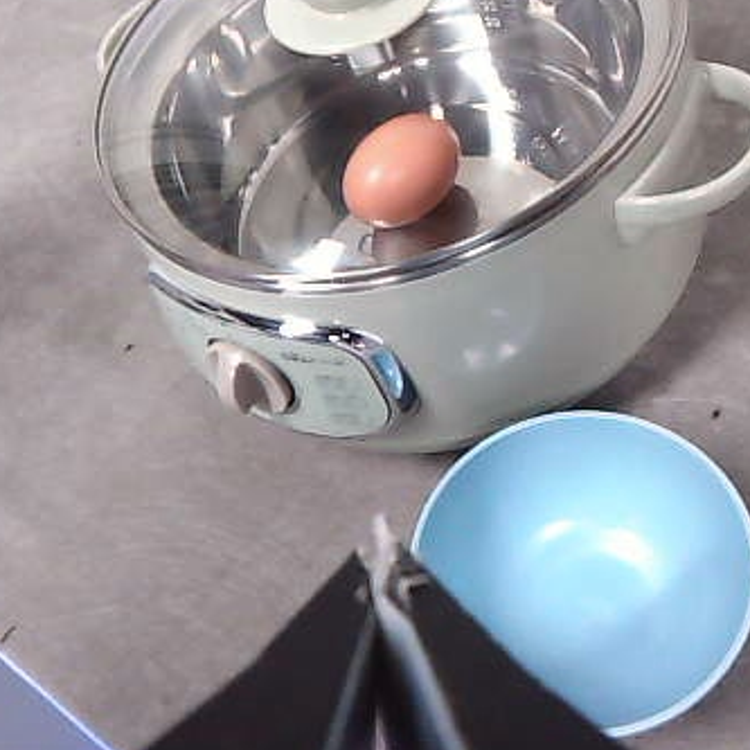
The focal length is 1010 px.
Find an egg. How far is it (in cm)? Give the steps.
Location: (402, 167)
Opposite edges: (355, 216), (446, 125)
Size in the image = sqrt((446 - 355)^2 + (216 - 125)^2) = 129 px
Real size: about 5.6 cm
Distance from the camera = focal length * real size / size in the image = 1010 * 5.6 / 129 = 43.8 cm
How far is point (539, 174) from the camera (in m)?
0.50
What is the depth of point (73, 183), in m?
0.62
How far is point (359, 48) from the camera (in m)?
0.36
